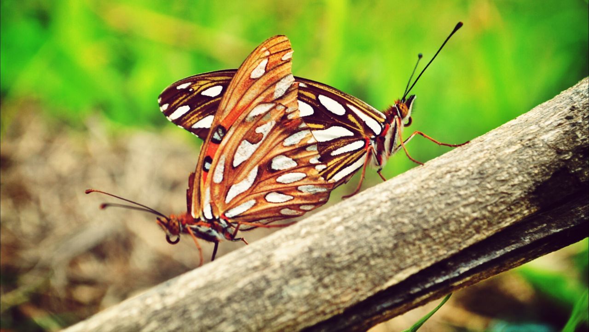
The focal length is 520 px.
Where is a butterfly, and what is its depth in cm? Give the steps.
Pixel: (320, 112)
Opposite edges: (160, 98), (466, 142)
Apparent size = √((466 - 160)² + (142 - 98)²) = 309 px
Physical size ≈ 5.7 cm
Distance = focal length · physical size / apparent size = 520 · 5.7 / 309 = 9.6 cm
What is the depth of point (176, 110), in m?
0.096
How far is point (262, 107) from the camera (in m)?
0.092
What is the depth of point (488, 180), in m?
0.075
